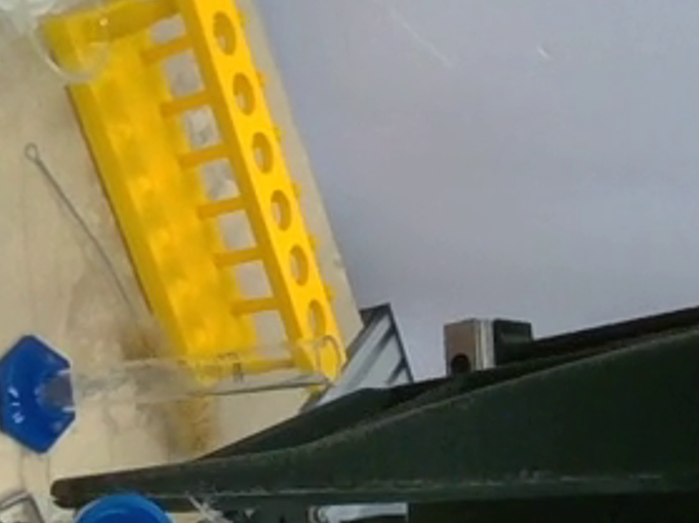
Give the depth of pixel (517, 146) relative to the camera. Approximately 30.7 inches
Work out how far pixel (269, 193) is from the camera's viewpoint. Approximately 22.0 inches
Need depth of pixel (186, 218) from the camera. Approximately 24.9 inches
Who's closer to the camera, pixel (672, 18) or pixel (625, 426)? Pixel (625, 426)
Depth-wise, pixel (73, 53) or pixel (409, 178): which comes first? Pixel (73, 53)
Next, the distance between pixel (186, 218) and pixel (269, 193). Approximately 3.6 inches
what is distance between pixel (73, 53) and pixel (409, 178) Approximately 12.4 inches
